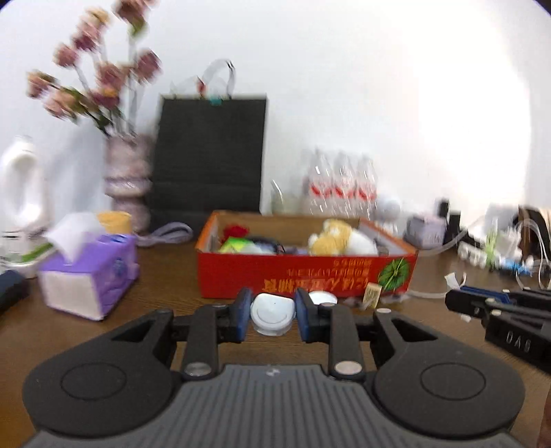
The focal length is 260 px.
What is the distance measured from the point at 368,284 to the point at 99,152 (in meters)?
0.776

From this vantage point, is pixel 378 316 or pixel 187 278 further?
pixel 187 278

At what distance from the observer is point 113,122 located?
48.5cm

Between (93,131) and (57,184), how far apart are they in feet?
0.756

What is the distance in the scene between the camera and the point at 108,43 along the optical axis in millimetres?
504

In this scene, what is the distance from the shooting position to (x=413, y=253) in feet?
1.201

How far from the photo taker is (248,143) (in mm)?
531

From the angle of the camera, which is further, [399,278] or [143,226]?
[143,226]

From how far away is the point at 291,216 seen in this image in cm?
56.1

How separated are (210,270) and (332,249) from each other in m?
0.225

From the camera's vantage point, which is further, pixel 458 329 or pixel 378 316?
pixel 458 329

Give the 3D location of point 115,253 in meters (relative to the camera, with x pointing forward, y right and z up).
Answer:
(0.296, -0.210, -0.030)

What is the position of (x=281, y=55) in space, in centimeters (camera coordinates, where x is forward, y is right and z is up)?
(57.1, 2.0, 46.5)

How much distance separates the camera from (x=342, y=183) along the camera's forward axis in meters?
0.632

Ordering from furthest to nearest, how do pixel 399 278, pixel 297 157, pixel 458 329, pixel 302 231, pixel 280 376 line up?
pixel 297 157
pixel 302 231
pixel 399 278
pixel 458 329
pixel 280 376

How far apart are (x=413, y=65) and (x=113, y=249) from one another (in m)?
0.883

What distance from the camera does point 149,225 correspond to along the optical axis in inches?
22.04

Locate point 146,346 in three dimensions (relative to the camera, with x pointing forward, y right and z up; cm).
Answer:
(6.6, -3.9, -3.5)

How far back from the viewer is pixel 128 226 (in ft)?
1.395

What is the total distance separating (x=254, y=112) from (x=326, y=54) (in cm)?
30.0

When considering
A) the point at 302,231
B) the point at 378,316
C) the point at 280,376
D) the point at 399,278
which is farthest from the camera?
the point at 302,231

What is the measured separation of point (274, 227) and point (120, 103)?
1.480 feet

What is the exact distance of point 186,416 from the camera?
41mm
